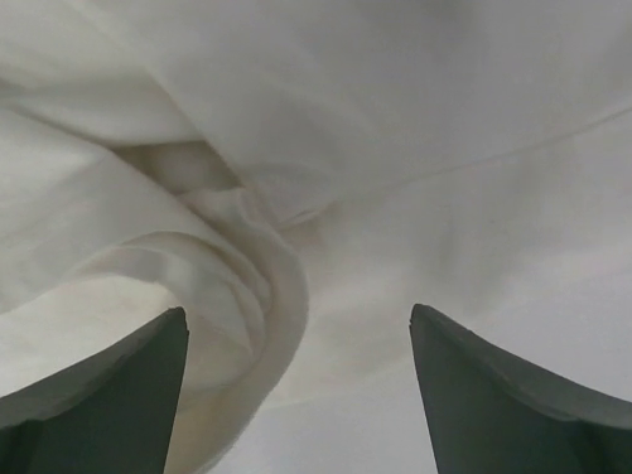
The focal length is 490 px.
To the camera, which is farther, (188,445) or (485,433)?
(188,445)

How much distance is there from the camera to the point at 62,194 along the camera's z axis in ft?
0.47

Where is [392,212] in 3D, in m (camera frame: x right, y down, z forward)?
(0.028, -0.009, 0.184)

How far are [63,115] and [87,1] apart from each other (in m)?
0.04

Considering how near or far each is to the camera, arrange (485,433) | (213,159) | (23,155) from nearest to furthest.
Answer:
(485,433), (23,155), (213,159)

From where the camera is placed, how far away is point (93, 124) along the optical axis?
146mm

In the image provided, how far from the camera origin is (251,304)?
158mm

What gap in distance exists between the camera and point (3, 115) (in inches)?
5.45

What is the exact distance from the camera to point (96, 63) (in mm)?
157

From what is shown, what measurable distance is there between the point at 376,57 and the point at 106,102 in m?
0.08

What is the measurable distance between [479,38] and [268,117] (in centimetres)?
7.0

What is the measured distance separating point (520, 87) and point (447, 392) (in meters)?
0.10

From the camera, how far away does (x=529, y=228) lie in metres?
0.19

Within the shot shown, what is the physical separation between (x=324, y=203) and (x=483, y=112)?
2.40 inches

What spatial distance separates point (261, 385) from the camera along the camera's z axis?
169 mm

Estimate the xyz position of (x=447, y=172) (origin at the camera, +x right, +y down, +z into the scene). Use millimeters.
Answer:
(46, -23, 177)

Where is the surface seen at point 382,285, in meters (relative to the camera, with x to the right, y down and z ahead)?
(0.027, 0.020, 0.201)

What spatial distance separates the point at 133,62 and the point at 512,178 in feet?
0.44

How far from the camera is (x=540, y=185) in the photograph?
0.18 meters

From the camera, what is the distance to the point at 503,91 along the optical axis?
0.537 ft

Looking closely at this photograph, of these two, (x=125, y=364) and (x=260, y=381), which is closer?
(x=125, y=364)

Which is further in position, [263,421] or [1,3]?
[263,421]

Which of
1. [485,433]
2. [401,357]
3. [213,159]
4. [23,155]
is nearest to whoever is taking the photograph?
[485,433]
